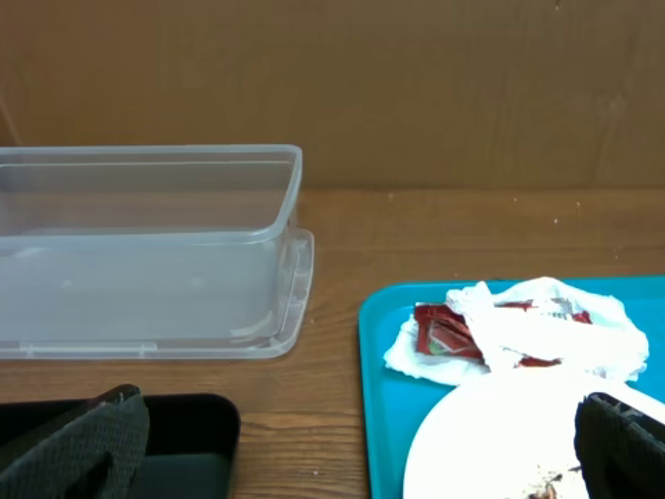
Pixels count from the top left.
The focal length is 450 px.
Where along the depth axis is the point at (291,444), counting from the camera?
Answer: The camera is 0.278 m from the point at (291,444).
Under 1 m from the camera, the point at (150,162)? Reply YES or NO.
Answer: YES.
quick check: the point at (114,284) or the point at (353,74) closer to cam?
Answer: The point at (114,284), it seems.
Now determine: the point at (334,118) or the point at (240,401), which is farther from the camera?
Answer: The point at (334,118).
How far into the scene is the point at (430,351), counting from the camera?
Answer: 0.316 m or so.
